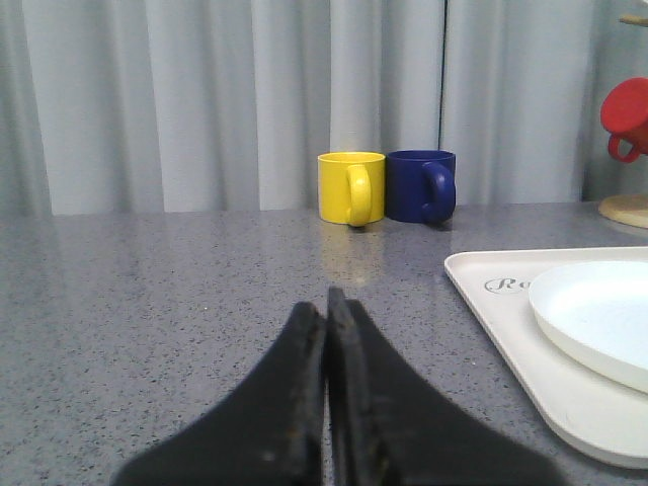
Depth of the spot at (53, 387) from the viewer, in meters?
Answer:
0.302 m
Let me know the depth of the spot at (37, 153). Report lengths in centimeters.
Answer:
69.5 cm
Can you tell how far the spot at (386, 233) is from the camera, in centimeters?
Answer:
58.4 cm
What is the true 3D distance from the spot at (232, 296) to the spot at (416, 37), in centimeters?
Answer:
42.8 cm
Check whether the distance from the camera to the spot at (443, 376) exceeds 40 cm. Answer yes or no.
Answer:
No
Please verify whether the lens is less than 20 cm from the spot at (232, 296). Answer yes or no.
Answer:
No
